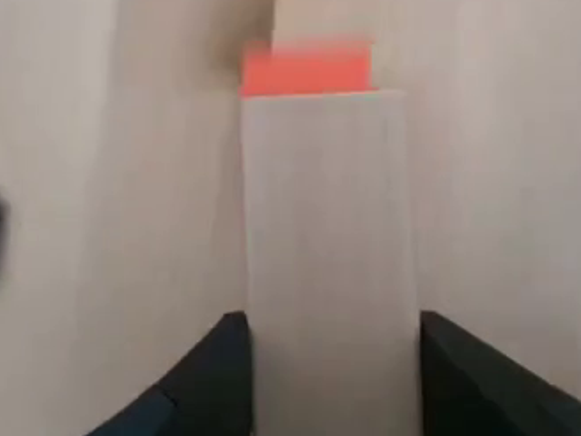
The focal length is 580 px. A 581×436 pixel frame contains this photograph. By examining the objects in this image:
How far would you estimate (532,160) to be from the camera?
0.486 feet

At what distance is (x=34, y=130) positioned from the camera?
0.555 feet

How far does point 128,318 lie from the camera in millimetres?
154

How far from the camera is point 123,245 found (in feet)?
0.519

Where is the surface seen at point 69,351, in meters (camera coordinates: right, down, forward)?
(-0.061, 0.037, 0.154)

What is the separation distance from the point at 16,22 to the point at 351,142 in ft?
0.429

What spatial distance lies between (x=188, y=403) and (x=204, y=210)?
9.4 cm

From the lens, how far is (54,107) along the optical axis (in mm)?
170

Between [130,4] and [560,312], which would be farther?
[130,4]

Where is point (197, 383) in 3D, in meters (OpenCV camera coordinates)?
(-0.012, 0.021, 0.073)

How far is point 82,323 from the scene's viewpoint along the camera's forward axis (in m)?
0.155

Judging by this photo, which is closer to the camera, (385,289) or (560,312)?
(385,289)

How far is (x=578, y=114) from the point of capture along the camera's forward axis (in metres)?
0.149

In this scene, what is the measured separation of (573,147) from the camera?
0.148 meters

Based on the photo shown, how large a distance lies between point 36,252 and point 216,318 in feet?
0.187

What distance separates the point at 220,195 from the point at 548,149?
8.6 centimetres

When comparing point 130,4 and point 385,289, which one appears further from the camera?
point 130,4

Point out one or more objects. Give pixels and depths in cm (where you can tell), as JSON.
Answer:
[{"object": "red-orange block", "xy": [307, 68]}, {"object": "pale wood bar", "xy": [330, 272], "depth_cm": 10.0}]
